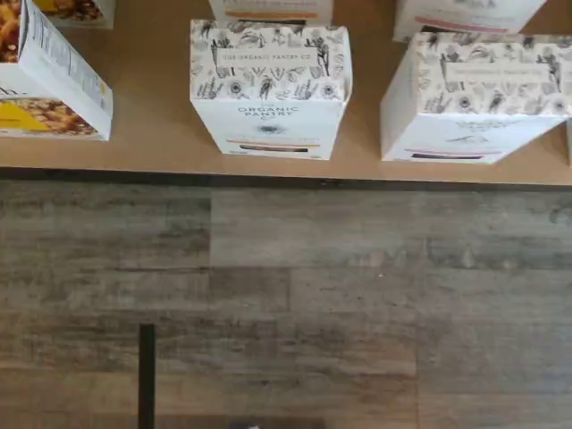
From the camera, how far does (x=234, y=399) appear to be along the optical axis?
63.2cm

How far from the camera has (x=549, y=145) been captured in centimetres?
59.2

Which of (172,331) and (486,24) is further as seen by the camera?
(172,331)

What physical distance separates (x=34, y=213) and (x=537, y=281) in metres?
0.611

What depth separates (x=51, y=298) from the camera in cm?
64.8

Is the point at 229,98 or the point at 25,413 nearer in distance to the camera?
the point at 229,98

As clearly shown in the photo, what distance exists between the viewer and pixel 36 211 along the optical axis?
66.1cm

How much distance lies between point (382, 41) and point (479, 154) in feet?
0.580

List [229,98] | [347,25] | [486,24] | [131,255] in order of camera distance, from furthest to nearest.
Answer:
[131,255]
[347,25]
[486,24]
[229,98]

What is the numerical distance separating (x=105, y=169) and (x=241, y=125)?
8.00 inches

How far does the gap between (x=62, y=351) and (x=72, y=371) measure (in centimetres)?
2.6

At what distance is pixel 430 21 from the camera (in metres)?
0.546

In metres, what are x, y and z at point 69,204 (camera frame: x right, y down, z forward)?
(-0.274, -0.025, 0.662)

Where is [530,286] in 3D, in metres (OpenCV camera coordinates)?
(0.282, 0.074, 0.645)

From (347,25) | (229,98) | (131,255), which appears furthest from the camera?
(131,255)

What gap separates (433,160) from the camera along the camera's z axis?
0.572 meters

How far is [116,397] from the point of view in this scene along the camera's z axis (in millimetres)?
634

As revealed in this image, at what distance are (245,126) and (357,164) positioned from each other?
166 mm

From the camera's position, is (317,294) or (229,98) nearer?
(229,98)

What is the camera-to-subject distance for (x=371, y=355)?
636mm

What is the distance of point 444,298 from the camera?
64.4 cm

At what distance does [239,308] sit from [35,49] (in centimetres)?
35.4

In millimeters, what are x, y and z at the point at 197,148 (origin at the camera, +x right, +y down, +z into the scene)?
(-107, -83, 595)
